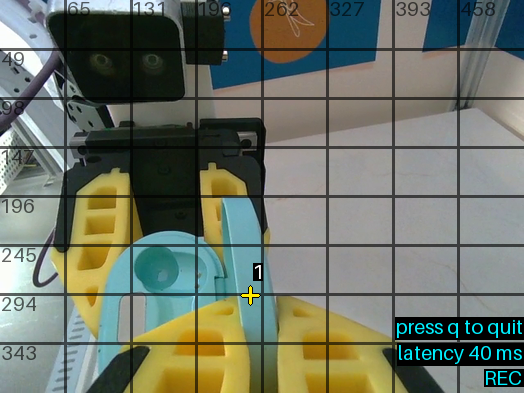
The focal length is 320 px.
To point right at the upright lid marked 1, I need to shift 0.4 centimeters left and 2.0 centimeters up.
